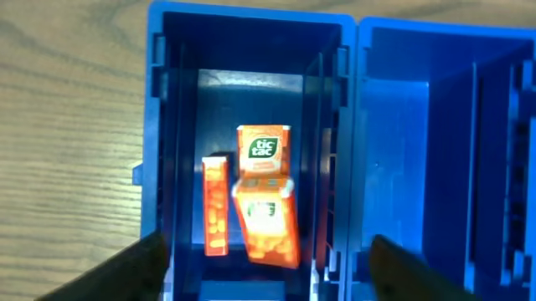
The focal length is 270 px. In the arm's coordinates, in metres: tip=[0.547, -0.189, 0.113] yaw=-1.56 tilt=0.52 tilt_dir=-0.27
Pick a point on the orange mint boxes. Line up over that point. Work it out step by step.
Orange mint boxes: pixel (267, 238)
Spot straight below the gripper: (251, 212)
Gap right in the picture ≈ 0.011 m
Gap up in the picture ≈ -0.019 m
Picture right, in the arm's axes = (cos(yaw), sin(yaw)) = (cos(-1.56), sin(-1.56)) = (0.011, -1.000)
Picture up, in the arm's axes = (-sin(yaw), cos(yaw)) = (1.000, 0.011)
Move = gap right × picture right + gap up × picture up = 0.011 × (0.011, -1.000) + (-0.019) × (1.000, 0.011) = (-0.019, -0.011) m
Goal = tip + move = (0.547, -0.189) + (-0.019, -0.011) = (0.528, -0.200) m
Length of the move = √((-0.019)² + (-0.011)²) = 0.022 m
Already lined up (within 0.02 m)? 0.022 ≥ 0.02, so no
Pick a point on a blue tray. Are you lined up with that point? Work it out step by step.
Blue tray: pixel (250, 17)
Spot straight below the gripper: (251, 212)
Gap right in the picture ≈ -0.005 m
Gap up in the picture ≈ 0.100 m
Picture right, in the arm's axes = (cos(yaw), sin(yaw)) = (cos(-1.56), sin(-1.56)) = (0.011, -1.000)
Picture up, in the arm's axes = (-sin(yaw), cos(yaw)) = (1.000, 0.011)
Move = gap right × picture right + gap up × picture up = -0.005 × (0.011, -1.000) + 0.100 × (1.000, 0.011) = (0.100, 0.006) m
Goal = tip + move = (0.547, -0.189) + (0.100, 0.006) = (0.647, -0.183) m
Length of the move = √(0.100² + 0.006²) = 0.100 m
Lined up (within 0.02 m)? 0.100 ≥ 0.02, so no
